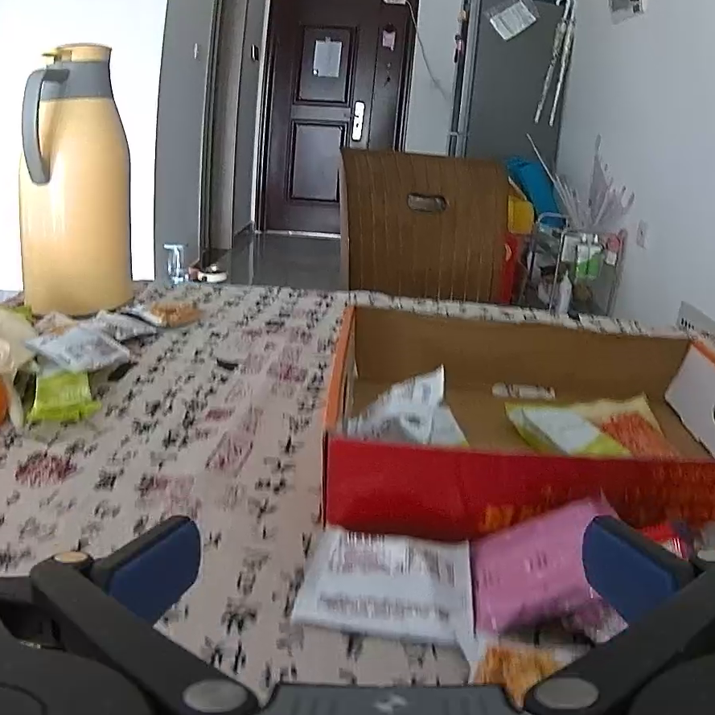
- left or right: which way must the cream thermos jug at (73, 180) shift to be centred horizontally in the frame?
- right
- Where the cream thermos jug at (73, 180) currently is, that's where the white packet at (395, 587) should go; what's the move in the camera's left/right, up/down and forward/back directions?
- 34.2 centimetres left, 30.8 centimetres up and 27.7 centimetres forward
